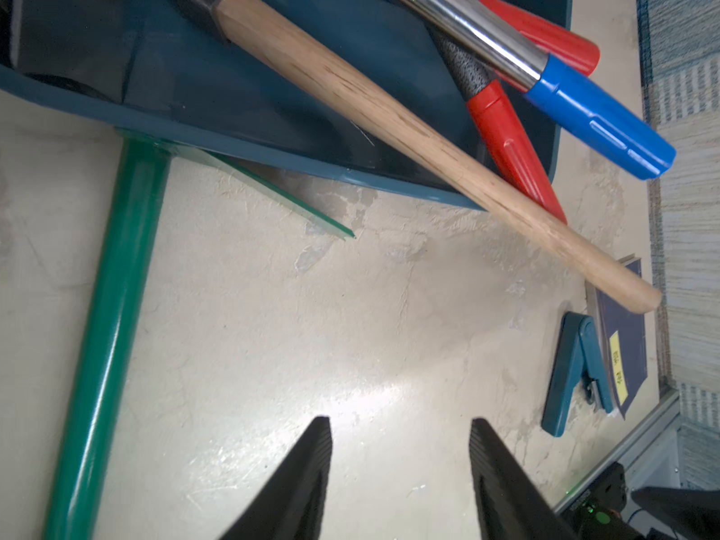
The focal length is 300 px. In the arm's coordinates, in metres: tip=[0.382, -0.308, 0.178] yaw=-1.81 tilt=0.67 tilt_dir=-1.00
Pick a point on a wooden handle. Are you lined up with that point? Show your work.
Wooden handle: at (257, 29)
Where the gripper would land if lowered vertically: (305, 331)
Gap right in the image: about -0.037 m
Gap up in the image: about 0.175 m
Image right, in the arm's axes = (cos(yaw), sin(yaw)) = (cos(-1.81), sin(-1.81)) = (-0.237, -0.972)
Image up, in the arm's axes = (-sin(yaw), cos(yaw)) = (0.972, -0.237)
Move = gap right * image right + gap up * image up = -0.037 * (-0.237, -0.972) + 0.175 * (0.972, -0.237) = (0.179, -0.006) m
Target = tip + move = (0.382, -0.308) + (0.179, -0.006) = (0.561, -0.314) m
Distance to move = sqrt(0.179^2 + (-0.006)^2) = 0.179 m
Lined up (within 0.02 m)? 0.179 >= 0.02, so no
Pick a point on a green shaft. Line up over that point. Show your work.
Green shaft: at (143, 167)
Where the gripper would land if lowered vertically: (305, 331)
Gap right in the image: about -0.094 m
Gap up in the image: about 0.101 m
Image right, in the arm's axes = (cos(yaw), sin(yaw)) = (cos(-1.81), sin(-1.81)) = (-0.237, -0.972)
Image up, in the arm's axes = (-sin(yaw), cos(yaw)) = (0.972, -0.237)
Move = gap right * image right + gap up * image up = -0.094 * (-0.237, -0.972) + 0.101 * (0.972, -0.237) = (0.120, 0.067) m
Target = tip + move = (0.382, -0.308) + (0.120, 0.067) = (0.502, -0.241) m
Distance to move = sqrt(0.120^2 + 0.067^2) = 0.137 m
Lined up to begin with (within 0.02 m)? 0.137 >= 0.02, so no
